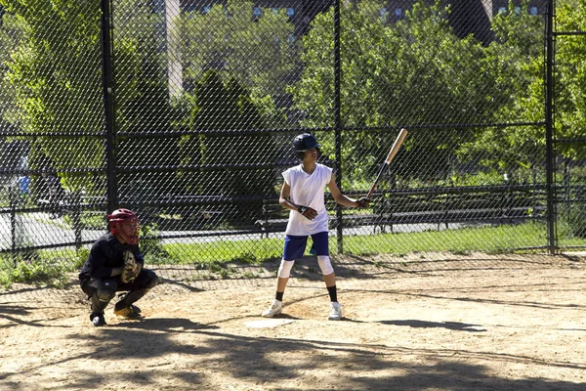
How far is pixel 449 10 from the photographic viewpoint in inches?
515

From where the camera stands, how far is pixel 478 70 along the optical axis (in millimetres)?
19422

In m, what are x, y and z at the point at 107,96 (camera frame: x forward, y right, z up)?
(9.87, -2.25, 1.21)

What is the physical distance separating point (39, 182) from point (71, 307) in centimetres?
401

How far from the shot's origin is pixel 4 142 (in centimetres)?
1086

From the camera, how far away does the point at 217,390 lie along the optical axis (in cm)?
526

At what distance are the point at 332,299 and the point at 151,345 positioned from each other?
1961 mm

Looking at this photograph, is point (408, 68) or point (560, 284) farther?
point (408, 68)

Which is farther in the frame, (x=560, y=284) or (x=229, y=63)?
(x=229, y=63)

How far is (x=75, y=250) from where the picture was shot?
1053 centimetres

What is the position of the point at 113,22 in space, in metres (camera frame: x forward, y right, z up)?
(10.29, -2.28, 2.19)

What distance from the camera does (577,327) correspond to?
23.0ft

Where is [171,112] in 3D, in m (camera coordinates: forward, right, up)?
(12.83, -1.93, 1.31)

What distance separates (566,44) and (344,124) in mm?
5037

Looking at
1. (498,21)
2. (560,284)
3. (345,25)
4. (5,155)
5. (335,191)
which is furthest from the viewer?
(498,21)

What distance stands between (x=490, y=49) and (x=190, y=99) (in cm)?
1214

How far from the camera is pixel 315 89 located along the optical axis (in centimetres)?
1533

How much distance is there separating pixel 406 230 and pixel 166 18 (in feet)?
24.3

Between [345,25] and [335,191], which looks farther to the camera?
[345,25]

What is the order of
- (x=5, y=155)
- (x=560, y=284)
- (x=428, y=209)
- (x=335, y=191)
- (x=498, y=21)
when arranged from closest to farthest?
1. (x=335, y=191)
2. (x=560, y=284)
3. (x=5, y=155)
4. (x=428, y=209)
5. (x=498, y=21)

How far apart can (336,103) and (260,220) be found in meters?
2.92

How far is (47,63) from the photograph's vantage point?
1161 centimetres

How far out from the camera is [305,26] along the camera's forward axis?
1469 cm
